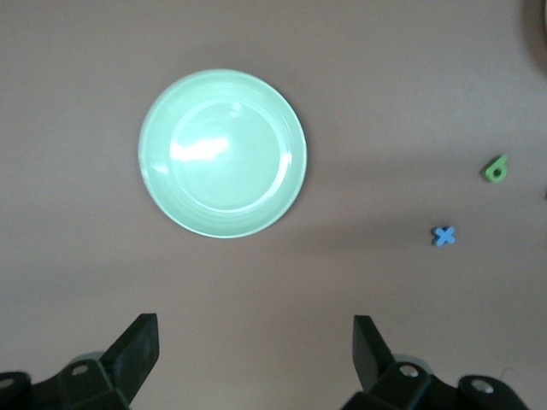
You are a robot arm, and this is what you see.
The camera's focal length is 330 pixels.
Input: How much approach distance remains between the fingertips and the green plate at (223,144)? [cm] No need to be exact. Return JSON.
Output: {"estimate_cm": 26}
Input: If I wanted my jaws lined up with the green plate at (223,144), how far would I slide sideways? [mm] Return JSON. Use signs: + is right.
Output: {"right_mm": -56}
